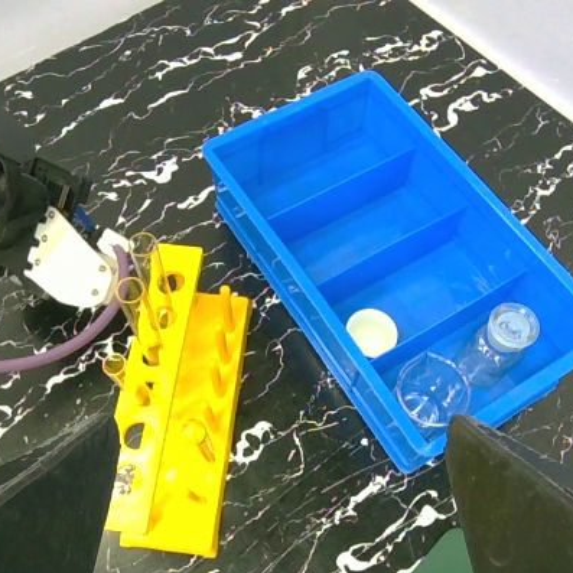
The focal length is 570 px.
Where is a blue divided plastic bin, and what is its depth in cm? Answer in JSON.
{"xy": [350, 202], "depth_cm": 56.9}
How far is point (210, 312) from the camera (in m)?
0.520
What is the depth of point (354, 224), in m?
0.582
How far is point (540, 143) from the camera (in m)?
0.637
